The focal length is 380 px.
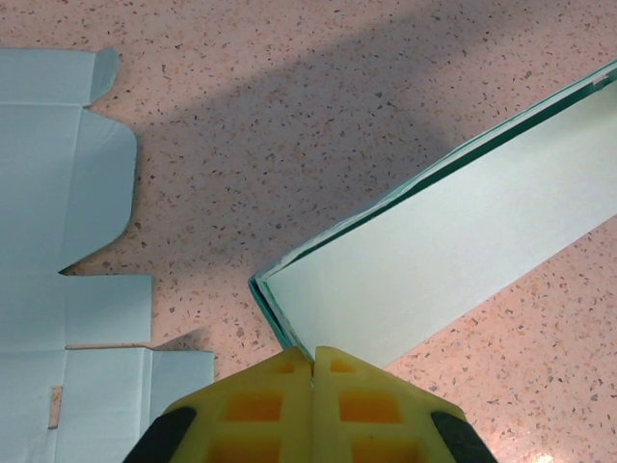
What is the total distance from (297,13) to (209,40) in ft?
0.21

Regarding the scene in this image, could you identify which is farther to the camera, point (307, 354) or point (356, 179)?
point (356, 179)

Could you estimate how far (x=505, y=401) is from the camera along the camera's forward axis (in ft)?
0.68

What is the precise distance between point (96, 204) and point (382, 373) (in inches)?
7.48

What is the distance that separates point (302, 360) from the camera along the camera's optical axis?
0.08 m

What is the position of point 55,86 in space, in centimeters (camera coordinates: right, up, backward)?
(-15.5, 8.8, -22.7)

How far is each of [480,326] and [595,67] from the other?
206mm

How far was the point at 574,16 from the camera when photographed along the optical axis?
27.3cm

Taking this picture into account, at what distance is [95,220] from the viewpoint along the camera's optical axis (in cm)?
20.3

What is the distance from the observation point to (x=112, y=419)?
189mm

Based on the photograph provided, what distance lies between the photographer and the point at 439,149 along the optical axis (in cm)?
23.9

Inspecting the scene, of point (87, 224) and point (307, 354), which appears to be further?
point (87, 224)

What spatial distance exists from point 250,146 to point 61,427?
180 mm

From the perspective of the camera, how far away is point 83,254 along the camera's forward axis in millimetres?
201

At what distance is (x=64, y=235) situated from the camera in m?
0.20

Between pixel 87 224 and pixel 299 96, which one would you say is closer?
pixel 87 224

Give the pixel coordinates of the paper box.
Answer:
[443,240]

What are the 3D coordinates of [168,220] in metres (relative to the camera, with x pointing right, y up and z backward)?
(-0.080, 0.006, -0.215)
